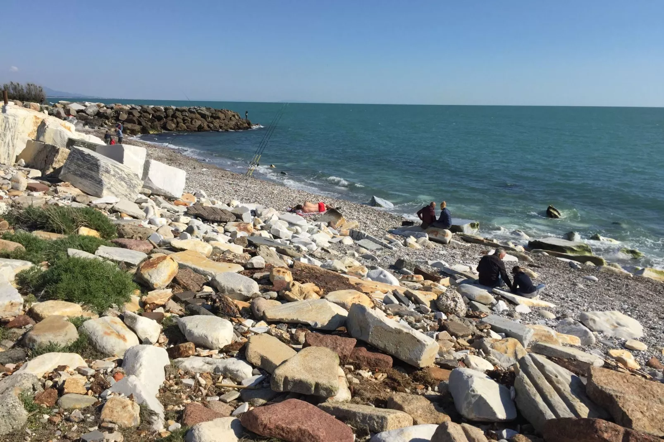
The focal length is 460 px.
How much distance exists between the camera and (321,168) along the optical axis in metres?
28.6

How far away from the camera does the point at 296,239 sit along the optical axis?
10008 mm

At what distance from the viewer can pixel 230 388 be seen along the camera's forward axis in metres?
3.90

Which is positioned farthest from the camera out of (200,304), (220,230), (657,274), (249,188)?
(249,188)

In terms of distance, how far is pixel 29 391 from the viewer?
3.21 meters

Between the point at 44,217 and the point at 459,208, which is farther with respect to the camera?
the point at 459,208

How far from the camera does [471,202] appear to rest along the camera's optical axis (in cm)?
2053

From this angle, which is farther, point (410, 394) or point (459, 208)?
point (459, 208)

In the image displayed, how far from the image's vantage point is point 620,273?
38.3 feet

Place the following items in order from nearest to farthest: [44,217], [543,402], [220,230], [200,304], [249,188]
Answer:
[543,402]
[200,304]
[44,217]
[220,230]
[249,188]

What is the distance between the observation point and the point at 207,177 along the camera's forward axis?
20250mm

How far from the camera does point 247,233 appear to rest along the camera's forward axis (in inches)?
379

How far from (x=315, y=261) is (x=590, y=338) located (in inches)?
179

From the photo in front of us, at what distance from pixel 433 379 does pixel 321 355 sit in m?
1.10

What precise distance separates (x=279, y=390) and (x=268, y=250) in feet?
14.0

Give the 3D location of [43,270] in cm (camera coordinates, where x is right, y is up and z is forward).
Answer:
(-326, -56, 516)

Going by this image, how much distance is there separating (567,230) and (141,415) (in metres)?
16.8

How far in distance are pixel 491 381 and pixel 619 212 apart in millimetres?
19048

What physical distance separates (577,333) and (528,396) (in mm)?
3770

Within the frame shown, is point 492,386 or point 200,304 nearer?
point 492,386

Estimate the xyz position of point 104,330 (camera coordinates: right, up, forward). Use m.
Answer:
(-2.05, -0.99, 4.12)

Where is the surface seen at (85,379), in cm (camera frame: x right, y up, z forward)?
(-192, -124, 355)

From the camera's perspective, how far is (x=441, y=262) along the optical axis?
10391 mm
